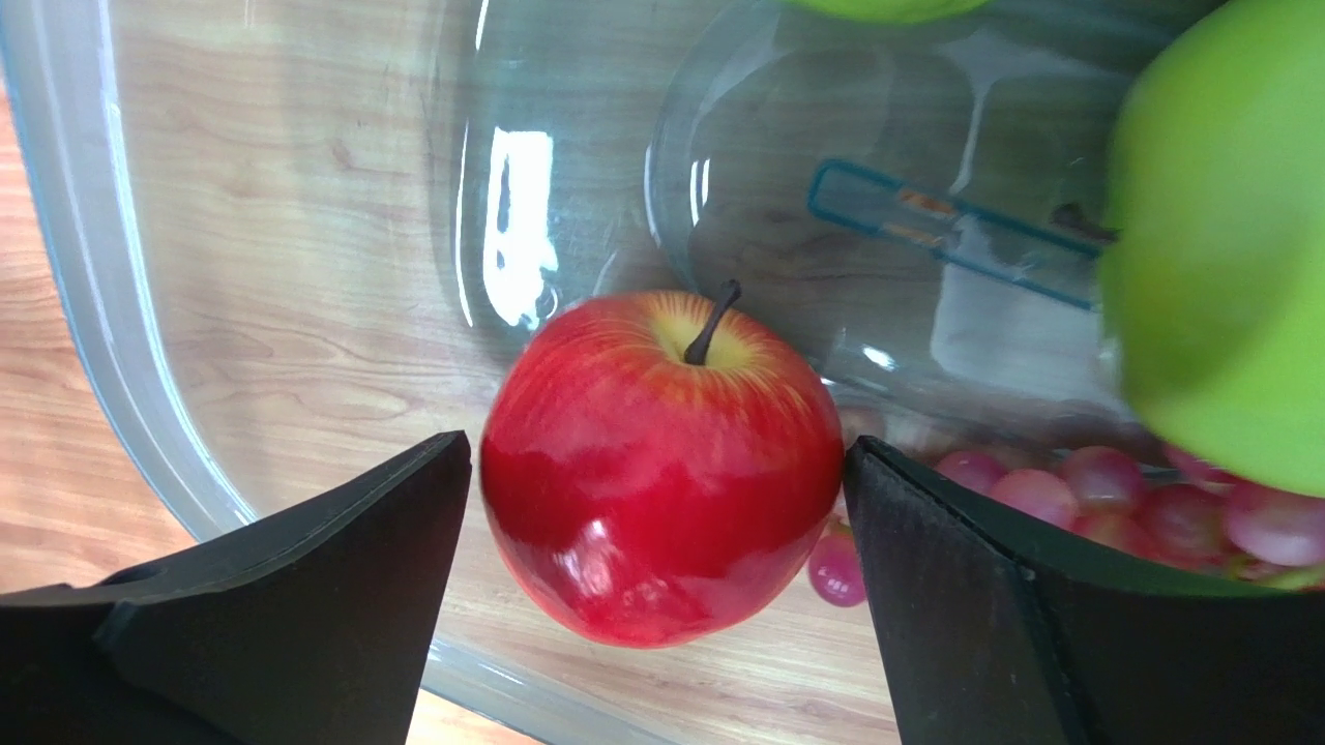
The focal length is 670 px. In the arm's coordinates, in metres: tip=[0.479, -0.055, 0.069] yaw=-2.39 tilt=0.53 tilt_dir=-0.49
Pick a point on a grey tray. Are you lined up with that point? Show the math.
Grey tray: at (93, 310)
Where the gripper would land: (650, 446)
Gap right in the image ≈ -0.216 m
Gap up in the image ≈ 0.006 m
Image right, in the arm's axes = (cos(yaw), sin(yaw)) = (cos(-2.39), sin(-2.39)) = (-0.731, -0.683)
Image up, in the arm's axes = (-sin(yaw), cos(yaw)) = (0.683, -0.731)
Move = gap right · image right + gap up · image up = -0.216 · (-0.731, -0.683) + 0.006 · (0.683, -0.731) = (0.162, 0.143) m
New position = tip + move = (0.479, -0.055) + (0.162, 0.143) = (0.641, 0.088) m
Distance to move = √(0.162² + 0.143²) = 0.216 m
Lined up (within 0.02 m)? 0.216 ≥ 0.02, so no
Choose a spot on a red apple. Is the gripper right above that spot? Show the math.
Red apple: at (653, 450)
Where the gripper would land: (650, 446)
Gap right in the image ≈ 0.005 m
Gap up in the image ≈ 0.013 m
Image right, in the arm's axes = (cos(yaw), sin(yaw)) = (cos(-2.39), sin(-2.39)) = (-0.731, -0.683)
Image up, in the arm's axes = (-sin(yaw), cos(yaw)) = (0.683, -0.731)
Move = gap right · image right + gap up · image up = 0.005 · (-0.731, -0.683) + 0.013 · (0.683, -0.731) = (0.005, -0.013) m
New position = tip + move = (0.479, -0.055) + (0.005, -0.013) = (0.484, -0.068) m
Distance to move = √(0.005² + (-0.013)²) = 0.014 m
Lined up (within 0.02 m)? 0.014 < 0.02, so yes
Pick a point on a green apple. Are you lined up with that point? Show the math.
Green apple: at (1213, 264)
Where the gripper would land: (650, 446)
Gap right in the image ≈ 0.087 m
Gap up in the image ≈ 0.049 m
Image right, in the arm's axes = (cos(yaw), sin(yaw)) = (cos(-2.39), sin(-2.39)) = (-0.731, -0.683)
Image up, in the arm's axes = (-sin(yaw), cos(yaw)) = (0.683, -0.731)
Move = gap right · image right + gap up · image up = 0.087 · (-0.731, -0.683) + 0.049 · (0.683, -0.731) = (-0.030, -0.095) m
New position = tip + move = (0.479, -0.055) + (-0.030, -0.095) = (0.449, -0.150) m
Distance to move = √((-0.030)² + (-0.095)²) = 0.100 m
Lined up (within 0.02 m)? 0.100 ≥ 0.02, so no
